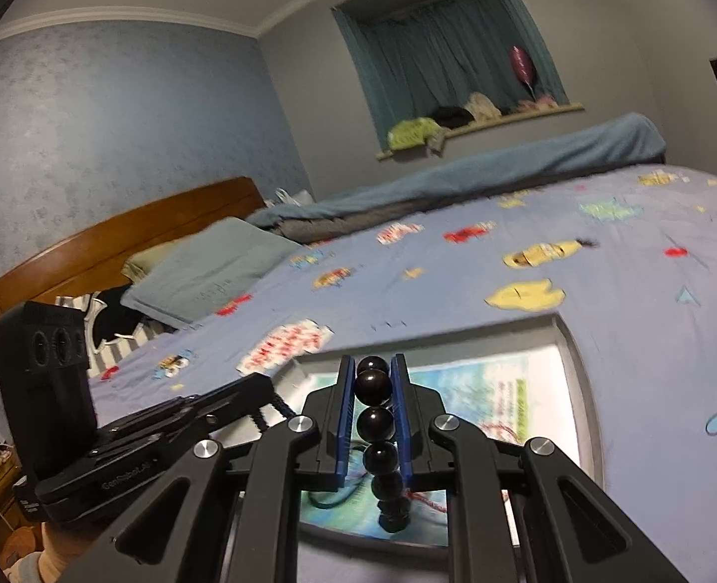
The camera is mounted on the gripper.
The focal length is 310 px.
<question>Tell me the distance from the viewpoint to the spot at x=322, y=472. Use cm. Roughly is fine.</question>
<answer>6 centimetres</answer>
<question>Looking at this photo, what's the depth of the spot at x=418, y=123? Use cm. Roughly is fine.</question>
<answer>200 centimetres</answer>
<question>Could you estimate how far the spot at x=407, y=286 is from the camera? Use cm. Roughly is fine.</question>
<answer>52 centimetres</answer>
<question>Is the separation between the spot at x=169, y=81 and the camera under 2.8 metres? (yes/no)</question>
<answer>Yes</answer>
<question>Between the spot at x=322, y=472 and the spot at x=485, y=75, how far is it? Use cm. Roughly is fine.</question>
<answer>298 centimetres</answer>
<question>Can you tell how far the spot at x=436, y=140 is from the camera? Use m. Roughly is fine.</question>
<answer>1.94 metres</answer>
